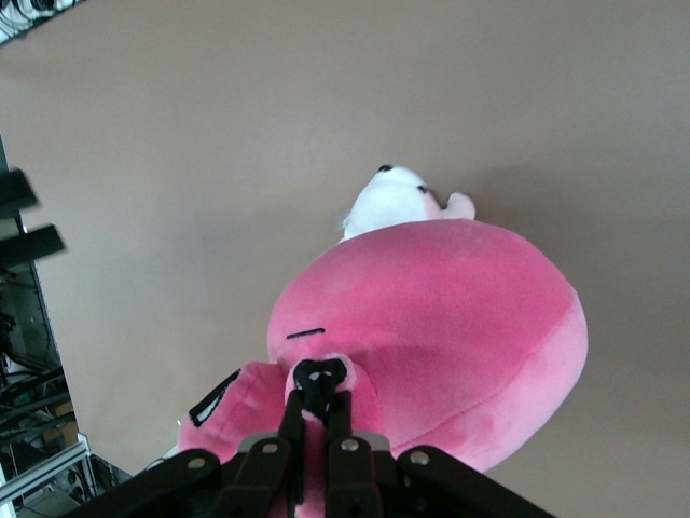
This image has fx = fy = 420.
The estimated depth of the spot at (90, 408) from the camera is 128.7 cm.
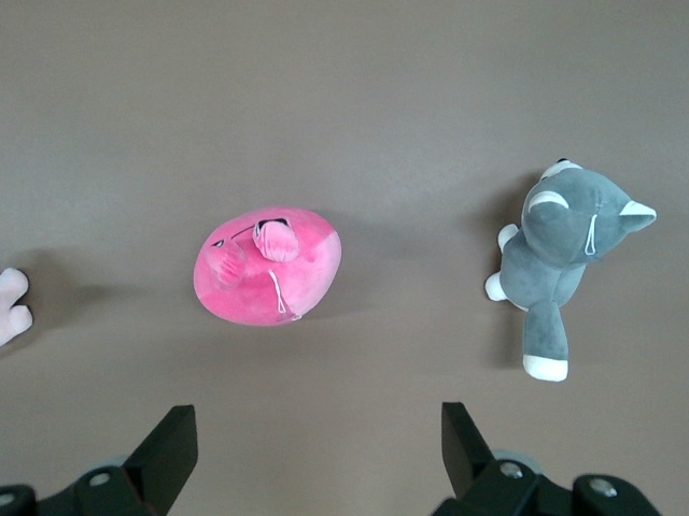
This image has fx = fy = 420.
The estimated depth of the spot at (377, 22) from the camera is 57.4 cm.
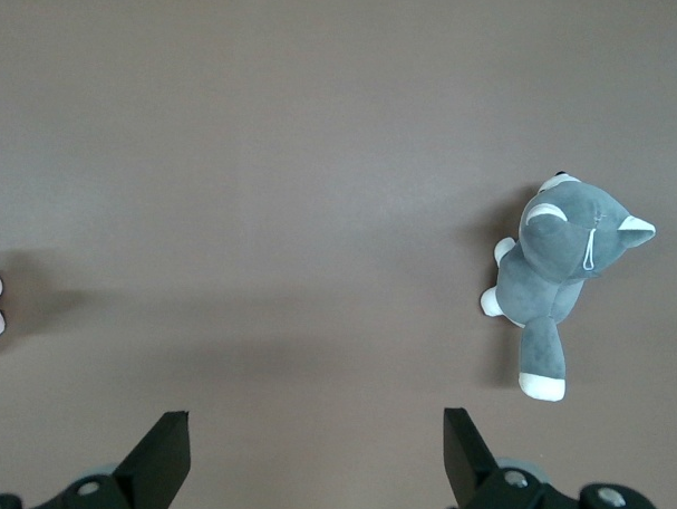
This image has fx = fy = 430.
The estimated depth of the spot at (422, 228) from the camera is 60.2 cm.
